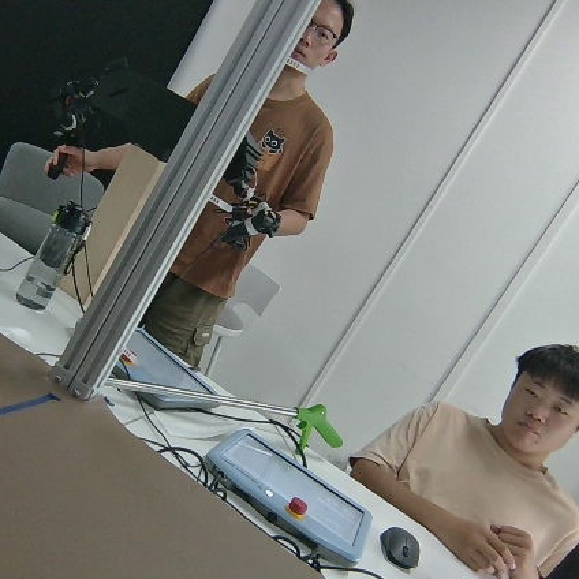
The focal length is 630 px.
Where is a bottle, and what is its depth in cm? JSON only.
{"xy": [60, 243], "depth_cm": 131.2}
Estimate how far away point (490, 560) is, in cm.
128.2
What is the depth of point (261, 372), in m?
2.769
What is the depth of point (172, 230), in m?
0.767
